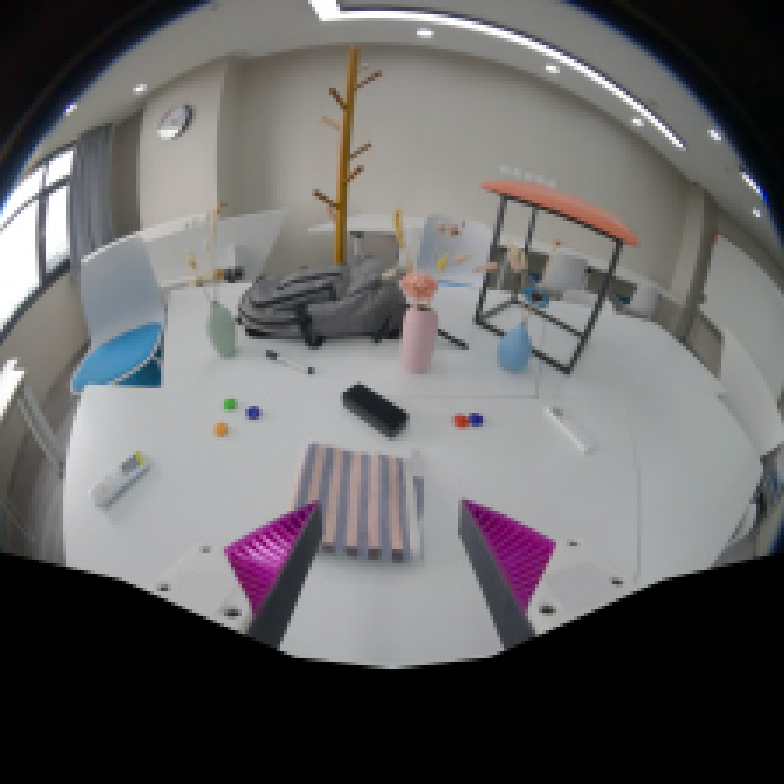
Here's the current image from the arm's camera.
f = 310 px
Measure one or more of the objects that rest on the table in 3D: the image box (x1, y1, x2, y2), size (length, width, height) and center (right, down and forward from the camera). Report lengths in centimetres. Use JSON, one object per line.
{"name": "striped cloth", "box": [290, 444, 420, 560], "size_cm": [18.5, 18.4, 2.1], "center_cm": [-5.5, 16.3, 44.1]}

